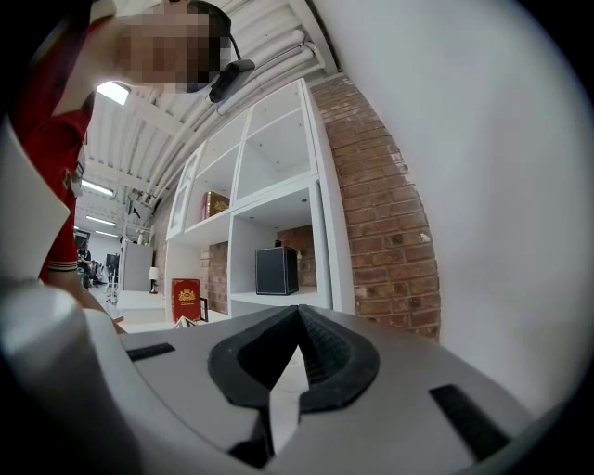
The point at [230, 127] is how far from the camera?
about 68.7 cm
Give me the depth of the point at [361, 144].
about 59.9 cm
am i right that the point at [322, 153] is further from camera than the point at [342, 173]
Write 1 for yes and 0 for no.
0
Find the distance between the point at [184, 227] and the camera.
about 60.1 cm
